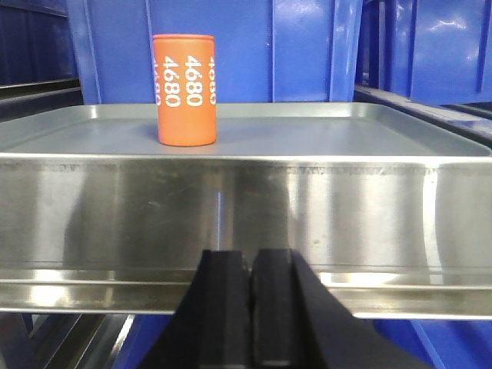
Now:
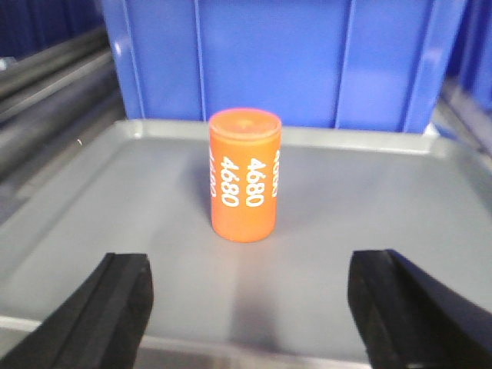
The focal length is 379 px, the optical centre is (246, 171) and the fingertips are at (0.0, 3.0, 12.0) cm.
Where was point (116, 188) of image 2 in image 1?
[71, 135]
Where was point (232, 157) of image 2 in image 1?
[171, 55]
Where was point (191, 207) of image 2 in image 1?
[142, 138]
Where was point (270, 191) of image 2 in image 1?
[209, 96]
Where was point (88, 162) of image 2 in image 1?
[45, 121]
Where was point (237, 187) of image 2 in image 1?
[178, 85]
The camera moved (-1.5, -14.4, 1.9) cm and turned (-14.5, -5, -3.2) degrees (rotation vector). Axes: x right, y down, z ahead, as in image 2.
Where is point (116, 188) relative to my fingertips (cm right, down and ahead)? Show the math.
In image 1: (71, 135)
Lens distortion: small
Without the rotation = (71, 135) rotated by (14.5, 5, 3.2) degrees = (106, 28)
Parallax in y = 28 − 188 = -160 px
Pixels from centre = 28 − 171 = -143 px
Depth = (focal length × move down − pixels from centre × move ahead) / parallax = (379 × (-14.4) − (-143) × 1.9) / (-160) = (-5457.6 − (-271.7)) / (-160) = -5185.9 / (-160) = 32.4 cm
Right of the camera = (x − centre x) × depth / focal length = (116 − 246) × 32.4 / 379 = -11.1 cm
Down from the camera = (y − centre y) × depth / focal length = (188 − 171) × 32.4 / 379 = 1.5 cm
Offset = (right, down, depth) − fingertips = (-11.1, 1.5, 32.4) − (0.0, 3.0, 12.0) = (-11.1, -1.5, 20.4) cm
Between the fingers? no
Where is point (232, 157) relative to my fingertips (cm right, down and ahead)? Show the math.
In image 1: (171, 55)
Lens distortion: small
Without the rotation = (171, 55) rotated by (14.5, 5, 3.2) degrees = (208, -63)
Parallax in y = -63 − 157 = -220 px
Pixels from centre = -63 − 171 = -234 px
Depth = (focal length × move down − pixels from centre × move ahead) / parallax = (379 × (-14.4) − (-234) × 1.9) / (-220) = (-5457.6 − (-444.6)) / (-220) = -5013 / (-220) = 22.8 cm
Right of the camera = (x − centre x) × depth / focal length = (232 − 246) × 22.8 / 379 = -0.8 cm
Down from the camera = (y − centre y) × depth / focal length = (157 − 171) × 22.8 / 379 = -0.8 cm
Offset = (right, down, depth) − fingertips = (-0.8, -0.8, 22.8) − (0.0, 3.0, 12.0) = (-0.8, -3.8, 10.8) cm
Between the fingers? no
